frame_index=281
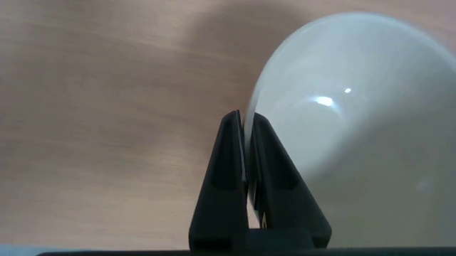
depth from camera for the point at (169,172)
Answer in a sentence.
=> From the viewpoint of this photo, the point at (169,172) is 18.0 centimeters away.
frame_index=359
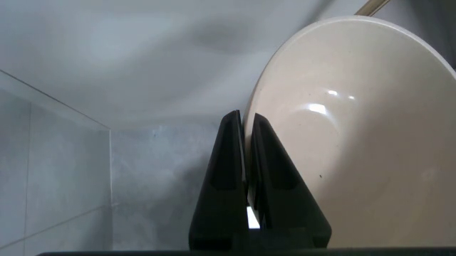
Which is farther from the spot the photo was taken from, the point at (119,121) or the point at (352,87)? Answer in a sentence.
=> In this photo, of the point at (119,121) and the point at (352,87), the more distant one is the point at (119,121).
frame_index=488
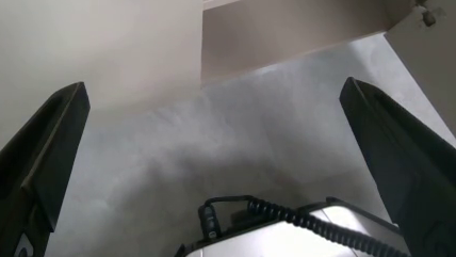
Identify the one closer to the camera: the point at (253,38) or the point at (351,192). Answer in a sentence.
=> Of the point at (253,38) and the point at (351,192), the one in front from the camera's view is the point at (253,38).
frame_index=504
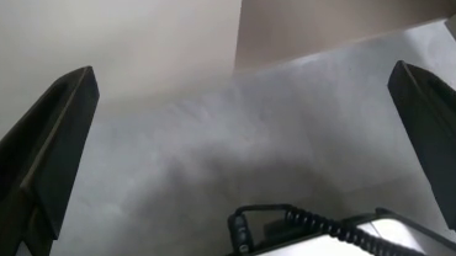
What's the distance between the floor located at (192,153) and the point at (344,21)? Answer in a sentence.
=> The distance of the floor located at (192,153) from the point at (344,21) is about 35.0 centimeters.
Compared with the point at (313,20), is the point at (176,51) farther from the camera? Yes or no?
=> no
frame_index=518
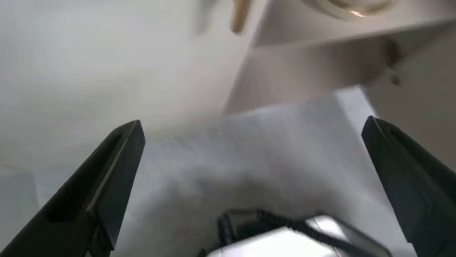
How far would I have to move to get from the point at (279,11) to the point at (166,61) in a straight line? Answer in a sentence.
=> The segment joining the point at (279,11) and the point at (166,61) has a length of 19.1 centimeters.
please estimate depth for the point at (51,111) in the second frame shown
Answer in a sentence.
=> The z-distance from the camera to the point at (51,111) in the second frame shown is 41.6 centimeters.
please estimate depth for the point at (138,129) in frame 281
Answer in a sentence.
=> From the lens, the point at (138,129) in frame 281 is about 17.9 centimeters away.
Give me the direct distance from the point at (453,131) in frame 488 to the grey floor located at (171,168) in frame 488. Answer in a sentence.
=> The distance from the point at (453,131) in frame 488 to the grey floor located at (171,168) in frame 488 is 53.3 centimeters.
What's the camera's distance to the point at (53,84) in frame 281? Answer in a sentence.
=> Relative to the camera, the point at (53,84) in frame 281 sits at a depth of 17.2 centimeters.
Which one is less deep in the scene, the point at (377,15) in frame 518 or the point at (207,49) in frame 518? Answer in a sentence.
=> When the point at (377,15) in frame 518 and the point at (207,49) in frame 518 are compared by distance to the camera, the closer is the point at (207,49) in frame 518.
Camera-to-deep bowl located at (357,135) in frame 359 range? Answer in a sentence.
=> Seen from the camera, the deep bowl located at (357,135) in frame 359 lies at a depth of 19.1 centimeters.
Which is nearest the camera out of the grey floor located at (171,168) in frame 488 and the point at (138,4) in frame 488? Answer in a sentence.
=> In the comparison between the grey floor located at (171,168) in frame 488 and the point at (138,4) in frame 488, the closer to the camera is the point at (138,4) in frame 488.
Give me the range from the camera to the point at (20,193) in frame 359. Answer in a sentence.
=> From the lens, the point at (20,193) in frame 359 is about 33.0 centimeters away.
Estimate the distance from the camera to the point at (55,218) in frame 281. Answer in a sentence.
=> The estimated depth of the point at (55,218) in frame 281 from the camera is 16.6 centimeters.
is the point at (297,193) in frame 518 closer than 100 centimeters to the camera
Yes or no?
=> yes
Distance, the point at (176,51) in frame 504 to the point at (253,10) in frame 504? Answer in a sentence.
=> As the crow flies, the point at (176,51) in frame 504 to the point at (253,10) in frame 504 is 27.0 centimeters.
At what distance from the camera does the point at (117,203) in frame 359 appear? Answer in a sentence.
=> The estimated depth of the point at (117,203) in frame 359 from the camera is 70.5 centimeters.
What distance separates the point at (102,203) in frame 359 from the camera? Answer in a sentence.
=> The depth of the point at (102,203) in frame 359 is 63.0 centimeters.
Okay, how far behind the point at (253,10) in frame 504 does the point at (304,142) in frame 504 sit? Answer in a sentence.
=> Along the viewing axis, the point at (304,142) in frame 504 lies beyond the point at (253,10) in frame 504 by 10.1 centimeters.
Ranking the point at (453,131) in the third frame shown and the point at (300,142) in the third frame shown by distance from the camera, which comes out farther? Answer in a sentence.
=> Between the point at (453,131) in the third frame shown and the point at (300,142) in the third frame shown, the object deeper in the scene is the point at (300,142) in the third frame shown.
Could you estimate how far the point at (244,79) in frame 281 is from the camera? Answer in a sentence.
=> The distance between the lens and the point at (244,79) in frame 281 is 19.1 centimeters.
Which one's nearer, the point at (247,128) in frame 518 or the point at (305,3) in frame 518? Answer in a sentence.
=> Of the point at (247,128) in frame 518 and the point at (305,3) in frame 518, the shallower in depth is the point at (305,3) in frame 518.
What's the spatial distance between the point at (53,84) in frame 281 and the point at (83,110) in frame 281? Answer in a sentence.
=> As the crow flies, the point at (53,84) in frame 281 to the point at (83,110) in frame 281 is 2.9 centimeters.
